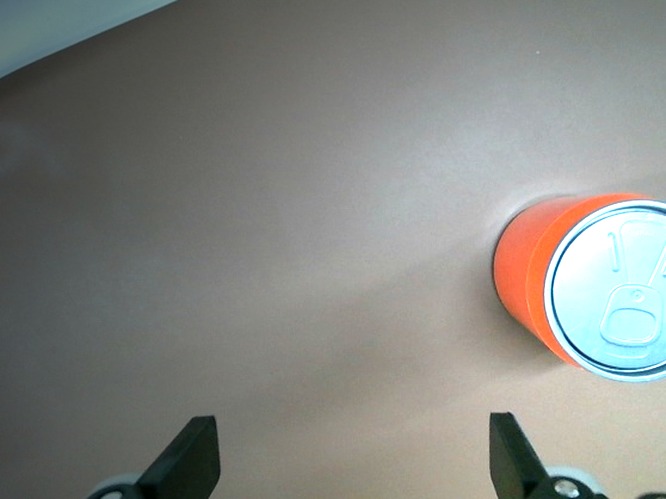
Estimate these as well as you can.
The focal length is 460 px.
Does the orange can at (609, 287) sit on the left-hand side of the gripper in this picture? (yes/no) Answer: no
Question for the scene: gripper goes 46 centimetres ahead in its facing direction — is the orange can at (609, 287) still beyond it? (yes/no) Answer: no
